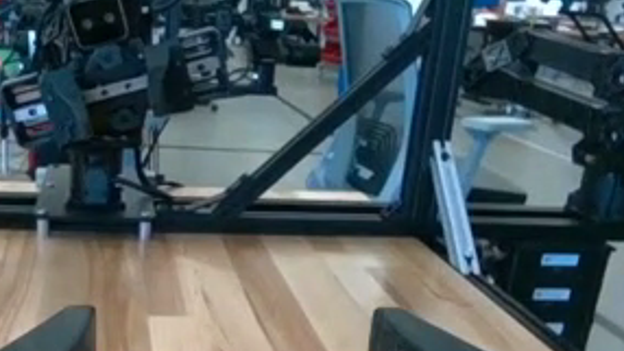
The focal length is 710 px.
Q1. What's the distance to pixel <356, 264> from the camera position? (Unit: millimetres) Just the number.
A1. 729

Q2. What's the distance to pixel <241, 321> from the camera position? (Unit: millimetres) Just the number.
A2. 570

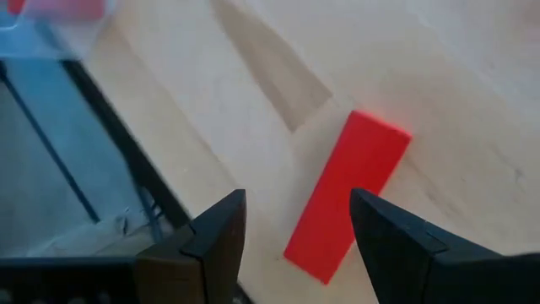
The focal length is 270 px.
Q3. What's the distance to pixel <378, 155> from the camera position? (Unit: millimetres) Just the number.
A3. 125

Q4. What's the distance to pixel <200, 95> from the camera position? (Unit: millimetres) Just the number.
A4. 181

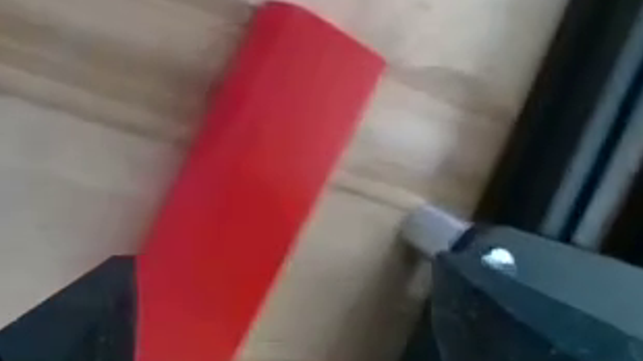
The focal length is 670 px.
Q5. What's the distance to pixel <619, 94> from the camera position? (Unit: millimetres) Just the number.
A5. 173

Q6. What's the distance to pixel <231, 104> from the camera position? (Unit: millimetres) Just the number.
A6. 129

